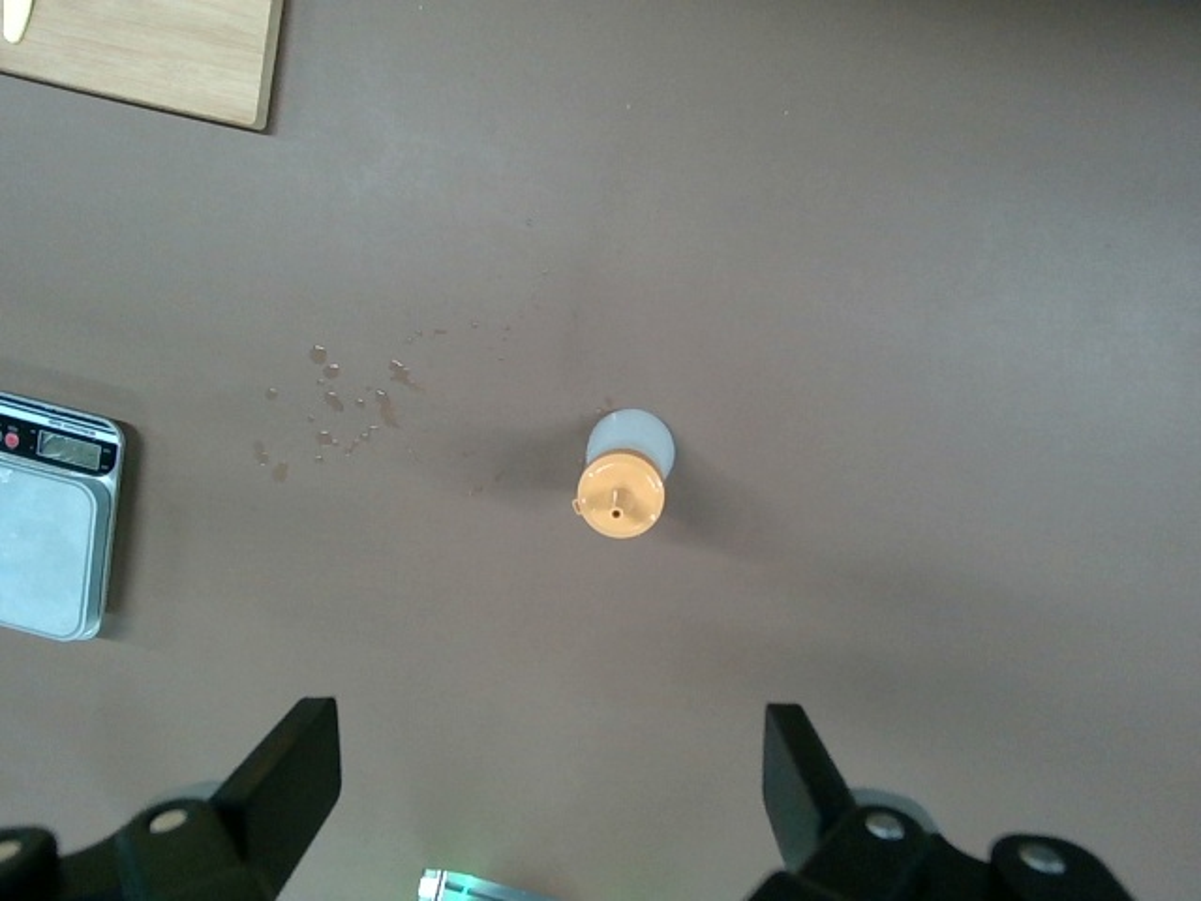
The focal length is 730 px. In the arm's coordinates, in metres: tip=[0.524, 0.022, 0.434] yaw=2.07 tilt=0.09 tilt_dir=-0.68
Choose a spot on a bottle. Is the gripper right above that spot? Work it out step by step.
Bottle: pixel (623, 477)
Going straight down, the gripper lands at: (619, 485)
Gap right in the image ~ 0.003 m
Gap up in the image ~ 0.004 m
Image right, in the arm's axes = (cos(yaw), sin(yaw)) = (cos(2.07), sin(2.07)) = (-0.479, 0.878)
Image up, in the arm's axes = (-sin(yaw), cos(yaw)) = (-0.878, -0.479)
Move = gap right * image right + gap up * image up = 0.003 * (-0.479, 0.878) + 0.004 * (-0.878, -0.479) = (-0.005, 0.001) m
New position = tip + move = (0.524, 0.022) + (-0.005, 0.001) = (0.519, 0.023) m
Length of the move = sqrt((-0.005)**2 + 0.001**2) = 0.005 m
Lined up (within 0.02 m)? 0.005 < 0.02, so yes
